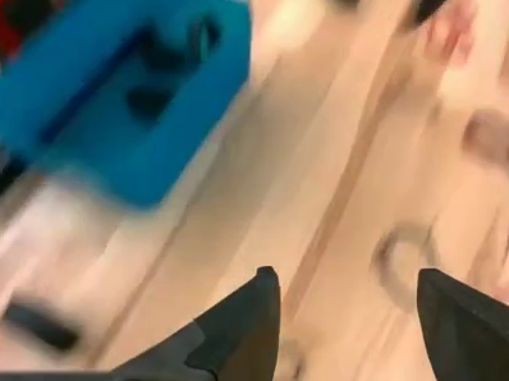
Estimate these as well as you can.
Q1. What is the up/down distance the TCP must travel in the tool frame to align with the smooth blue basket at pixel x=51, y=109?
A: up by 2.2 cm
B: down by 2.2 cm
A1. A

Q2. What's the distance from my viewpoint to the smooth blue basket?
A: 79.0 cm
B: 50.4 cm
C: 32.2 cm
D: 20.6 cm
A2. C

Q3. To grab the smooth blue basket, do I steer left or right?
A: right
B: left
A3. B

